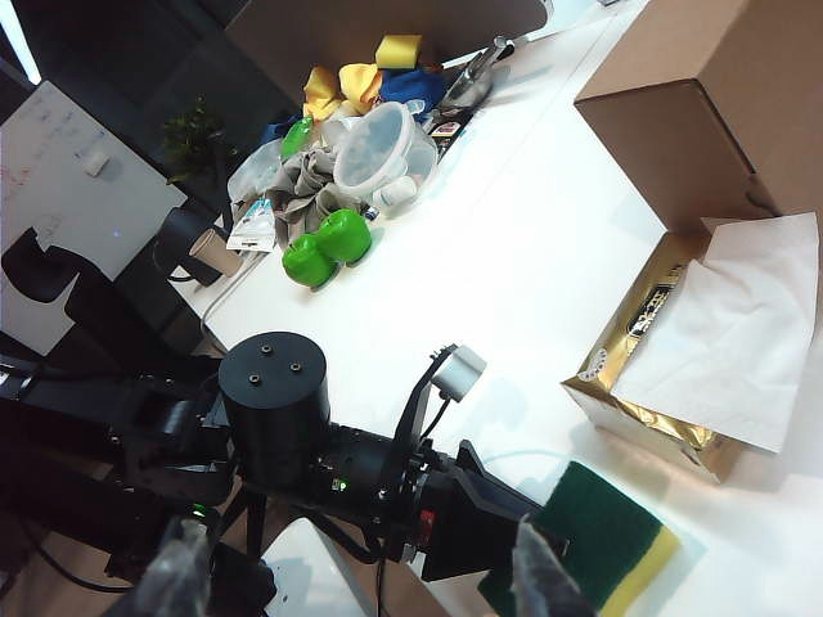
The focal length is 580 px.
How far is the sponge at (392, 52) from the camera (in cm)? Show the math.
Real size ≈ 8.0 cm
Edges: (376, 52), (418, 52)
Size in the image = 418 - 376 = 42 px
Depth = focal length × real size / size in the image = 580 × 8.0 / 42 = 110.5 cm
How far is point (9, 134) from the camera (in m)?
3.18
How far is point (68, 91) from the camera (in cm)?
333.0
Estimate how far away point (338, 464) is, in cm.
35.4
